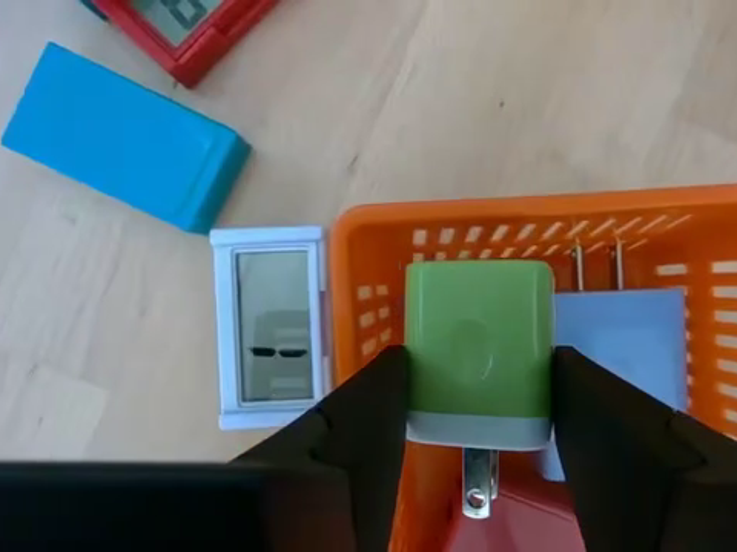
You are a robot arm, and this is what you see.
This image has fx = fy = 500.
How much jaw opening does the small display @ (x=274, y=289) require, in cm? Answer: Approximately 2.2cm.
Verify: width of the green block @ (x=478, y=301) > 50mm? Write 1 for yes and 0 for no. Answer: 0
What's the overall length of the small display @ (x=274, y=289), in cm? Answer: Around 4.7cm, longest side.
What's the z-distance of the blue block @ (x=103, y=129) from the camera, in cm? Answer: 15.2cm, roughly.
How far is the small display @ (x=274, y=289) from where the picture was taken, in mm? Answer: 158mm.
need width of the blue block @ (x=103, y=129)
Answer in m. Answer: I'd put it at 0.035m.
